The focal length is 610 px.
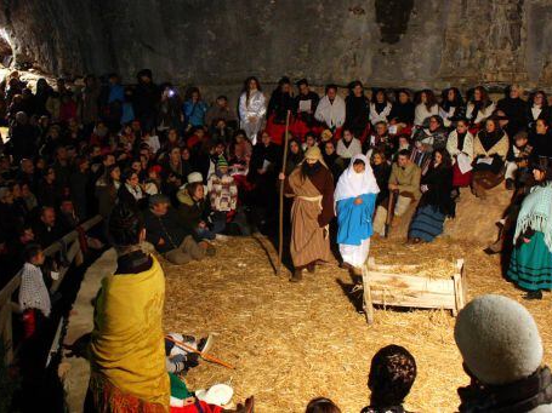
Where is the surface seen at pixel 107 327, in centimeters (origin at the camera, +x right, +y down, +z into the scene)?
(-101, 73, 365)

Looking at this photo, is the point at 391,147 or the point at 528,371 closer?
the point at 528,371

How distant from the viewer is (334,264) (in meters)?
9.45

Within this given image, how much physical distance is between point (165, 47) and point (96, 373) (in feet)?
38.6

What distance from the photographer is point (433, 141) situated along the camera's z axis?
35.5 ft

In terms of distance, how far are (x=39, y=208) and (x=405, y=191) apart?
577 centimetres

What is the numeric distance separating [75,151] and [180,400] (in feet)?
22.5

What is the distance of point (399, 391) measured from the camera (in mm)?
3088

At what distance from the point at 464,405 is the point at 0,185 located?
803cm

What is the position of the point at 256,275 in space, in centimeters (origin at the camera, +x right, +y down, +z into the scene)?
(-29, 102, 900)

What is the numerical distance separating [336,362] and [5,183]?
5.43 metres

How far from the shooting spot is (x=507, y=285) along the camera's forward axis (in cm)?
868

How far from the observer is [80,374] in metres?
5.49

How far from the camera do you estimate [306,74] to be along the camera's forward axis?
14.0 m

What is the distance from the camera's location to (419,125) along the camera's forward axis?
37.9 ft

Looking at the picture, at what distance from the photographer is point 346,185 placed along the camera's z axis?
30.1 feet

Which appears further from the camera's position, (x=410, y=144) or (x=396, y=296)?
(x=410, y=144)

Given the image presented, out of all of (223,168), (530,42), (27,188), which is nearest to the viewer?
(27,188)

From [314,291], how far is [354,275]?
85 cm

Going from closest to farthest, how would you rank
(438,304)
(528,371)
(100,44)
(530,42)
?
(528,371), (438,304), (530,42), (100,44)

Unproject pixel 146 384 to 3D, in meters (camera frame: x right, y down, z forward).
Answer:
(-0.83, 1.14, 3.89)

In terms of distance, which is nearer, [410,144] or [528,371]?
[528,371]

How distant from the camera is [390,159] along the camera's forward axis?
439 inches
